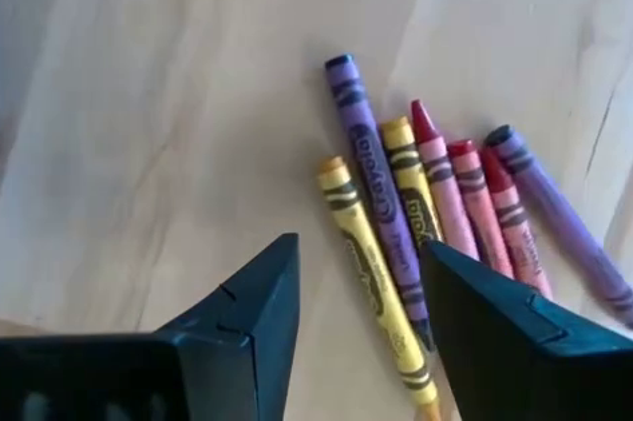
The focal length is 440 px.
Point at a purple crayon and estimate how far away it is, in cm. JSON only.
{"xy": [341, 68], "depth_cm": 12.1}
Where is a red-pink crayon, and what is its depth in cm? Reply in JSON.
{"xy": [511, 214], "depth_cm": 13.3}
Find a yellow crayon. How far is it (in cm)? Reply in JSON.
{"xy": [336, 179], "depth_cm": 12.3}
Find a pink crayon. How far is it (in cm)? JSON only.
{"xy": [431, 141], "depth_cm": 12.8}
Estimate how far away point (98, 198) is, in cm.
11.7
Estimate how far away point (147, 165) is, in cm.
11.9
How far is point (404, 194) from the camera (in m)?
0.128
